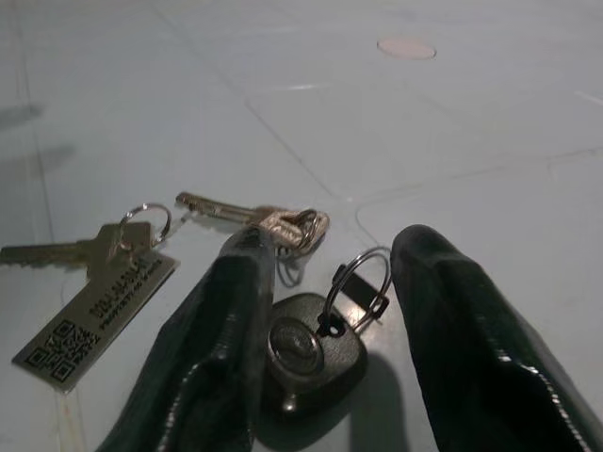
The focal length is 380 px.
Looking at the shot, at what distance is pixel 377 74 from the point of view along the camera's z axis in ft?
0.853

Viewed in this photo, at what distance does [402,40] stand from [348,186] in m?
0.211

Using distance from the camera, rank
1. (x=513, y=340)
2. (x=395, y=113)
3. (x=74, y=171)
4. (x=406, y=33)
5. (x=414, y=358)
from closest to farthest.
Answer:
(x=513, y=340), (x=414, y=358), (x=74, y=171), (x=395, y=113), (x=406, y=33)

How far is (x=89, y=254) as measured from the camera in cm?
13.3

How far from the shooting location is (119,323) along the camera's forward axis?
0.115 meters

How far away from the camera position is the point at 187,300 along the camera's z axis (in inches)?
2.86

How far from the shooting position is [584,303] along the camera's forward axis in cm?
13.1

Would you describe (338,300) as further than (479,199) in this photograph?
No

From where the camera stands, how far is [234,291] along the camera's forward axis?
6.8 cm

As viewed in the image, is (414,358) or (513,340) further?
(414,358)

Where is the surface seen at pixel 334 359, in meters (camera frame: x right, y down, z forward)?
(0.009, 0.037, 0.100)

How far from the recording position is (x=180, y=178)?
168mm

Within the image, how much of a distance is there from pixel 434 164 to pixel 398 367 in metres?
0.110

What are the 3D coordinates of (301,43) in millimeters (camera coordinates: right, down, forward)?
(0, -136, 299)

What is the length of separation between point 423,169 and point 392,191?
0.081 ft

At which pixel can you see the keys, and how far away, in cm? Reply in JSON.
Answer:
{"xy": [319, 354], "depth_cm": 10.0}

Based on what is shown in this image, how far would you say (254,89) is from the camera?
232mm

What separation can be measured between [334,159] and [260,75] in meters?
0.097
